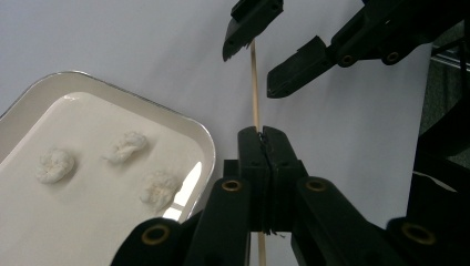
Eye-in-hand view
more distant of the point at (370,69) / the point at (334,199): The point at (370,69)
farther from viewpoint the point at (145,40) vs the white tray at (33,94): The point at (145,40)
depth of the point at (204,249): 0.050 meters
